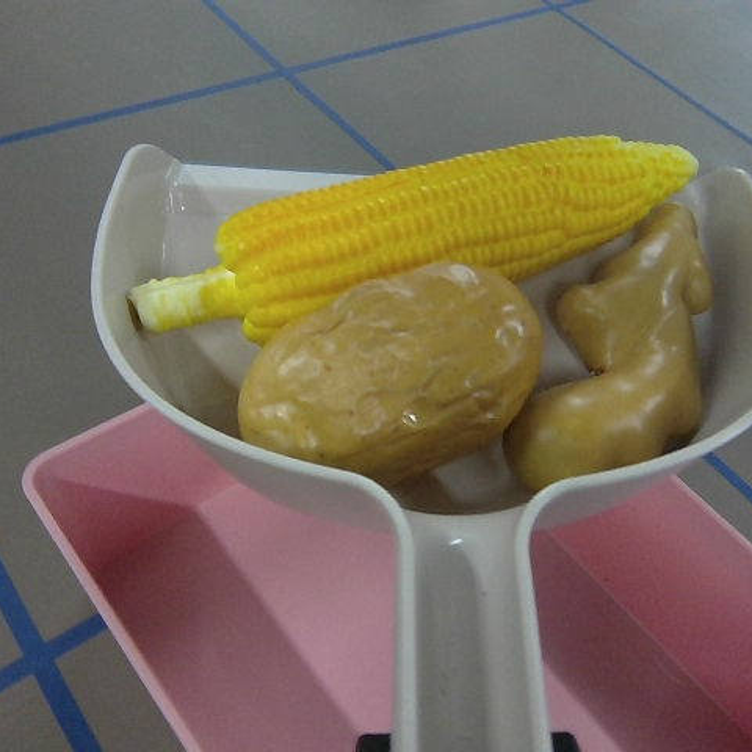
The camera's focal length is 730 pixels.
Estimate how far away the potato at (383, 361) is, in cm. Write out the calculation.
Real size: about 4.9 cm
Edges: (353, 289), (428, 468)
Size in pixels = sqrt((428 - 353)^2 + (468 - 289)^2) = 194 px
Distance from the camera = focal length * real size / size in pixels = 730 * 4.9 / 194 = 18.4 cm
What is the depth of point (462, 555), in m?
0.150
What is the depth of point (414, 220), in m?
0.196
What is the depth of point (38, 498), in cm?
29.5
